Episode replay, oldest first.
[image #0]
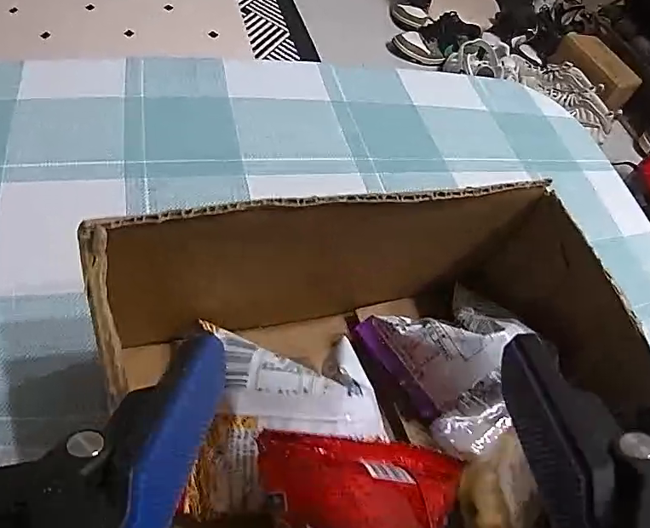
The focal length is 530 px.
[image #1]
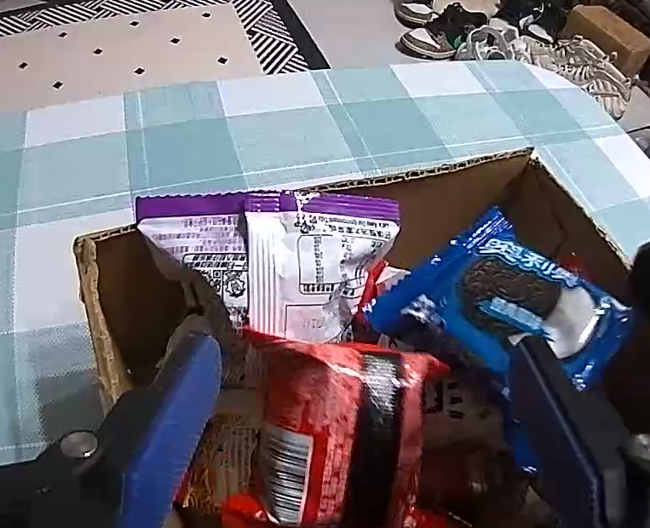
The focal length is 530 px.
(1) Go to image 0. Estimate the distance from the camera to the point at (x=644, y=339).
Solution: 8.9 inches
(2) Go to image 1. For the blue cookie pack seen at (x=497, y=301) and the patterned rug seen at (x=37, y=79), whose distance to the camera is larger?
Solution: the patterned rug
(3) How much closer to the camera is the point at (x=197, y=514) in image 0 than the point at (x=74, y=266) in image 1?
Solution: 3.9 inches
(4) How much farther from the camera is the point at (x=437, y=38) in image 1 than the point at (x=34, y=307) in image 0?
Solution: 53.7 inches
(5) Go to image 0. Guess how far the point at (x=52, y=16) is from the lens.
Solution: 49.8 inches
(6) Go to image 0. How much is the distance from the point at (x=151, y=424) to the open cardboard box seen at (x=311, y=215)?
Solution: 5.6 inches
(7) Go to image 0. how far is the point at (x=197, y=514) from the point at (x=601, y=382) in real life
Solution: 8.5 inches
